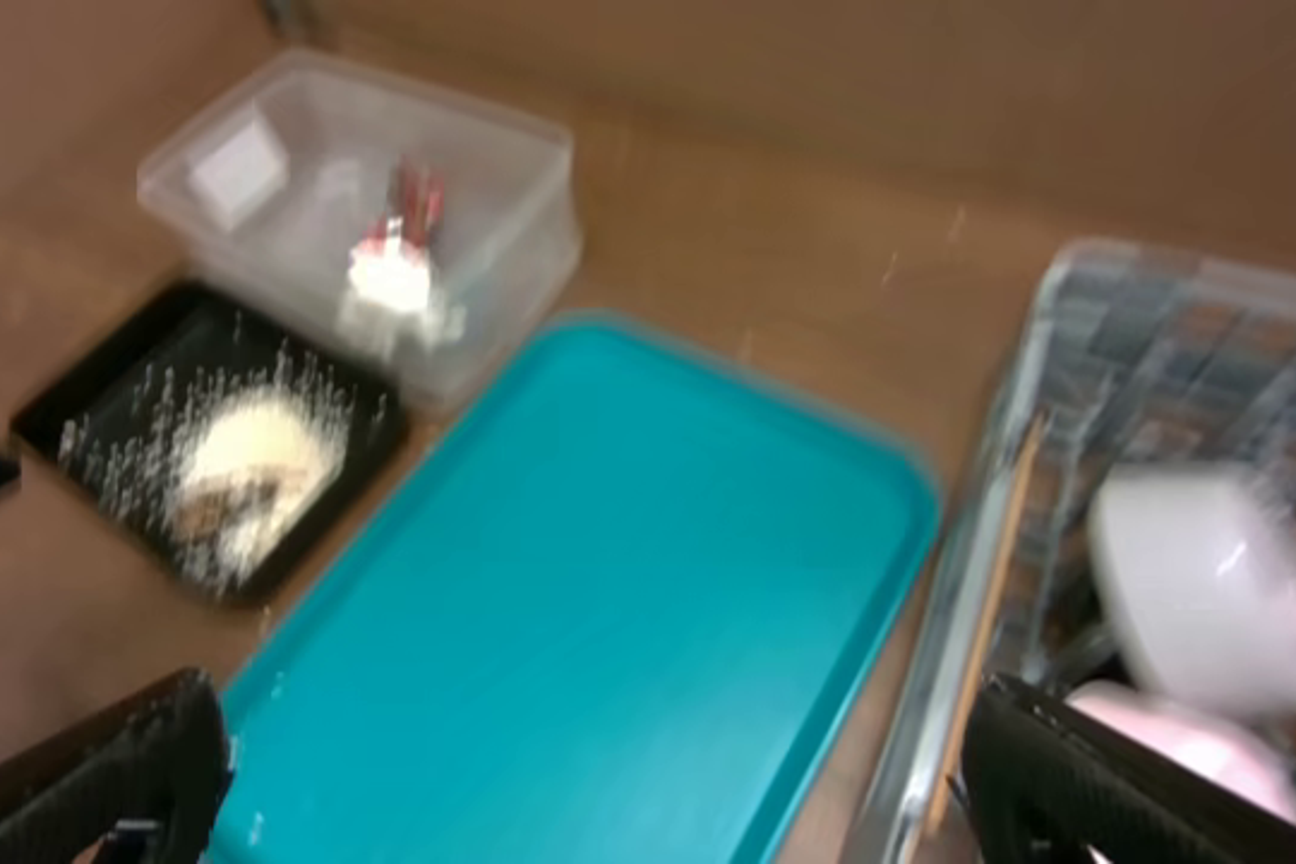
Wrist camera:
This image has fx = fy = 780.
width of the black tray at (195, 337) (cm)? A rough figure will do. 18
Which is nearer in depth, the black tray at (195, 337) or the white bowl at (1208, 579)? white bowl
Distance, the black tray at (195, 337) to the white bowl at (1208, 579) (cm)? A rough figure will do. 68
